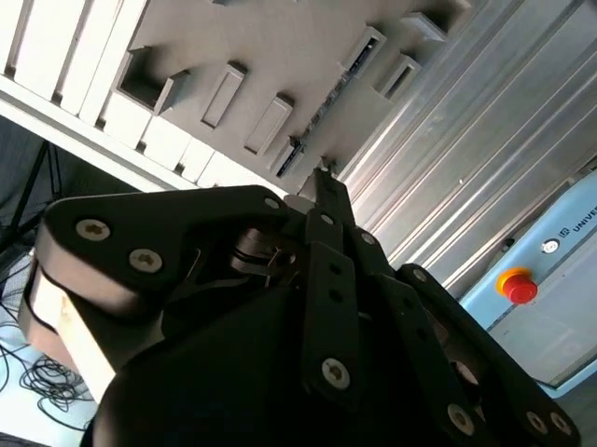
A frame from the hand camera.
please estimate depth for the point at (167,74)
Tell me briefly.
Looks like 30.8 centimeters.
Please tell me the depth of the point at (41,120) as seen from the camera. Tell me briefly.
Its depth is about 33.2 centimeters.
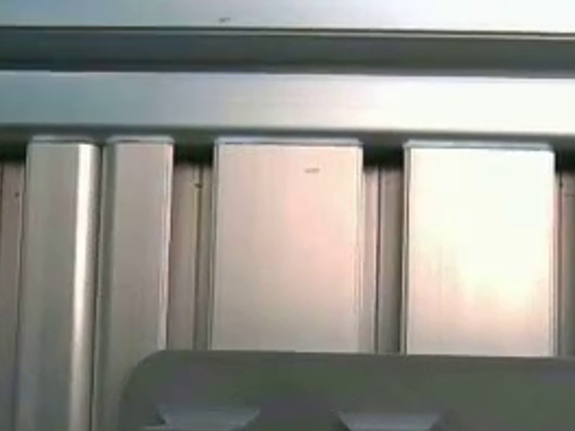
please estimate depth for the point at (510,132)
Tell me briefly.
Looks like 18.2 centimeters.
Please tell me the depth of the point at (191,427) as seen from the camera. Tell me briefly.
Its depth is about 15.4 centimeters.
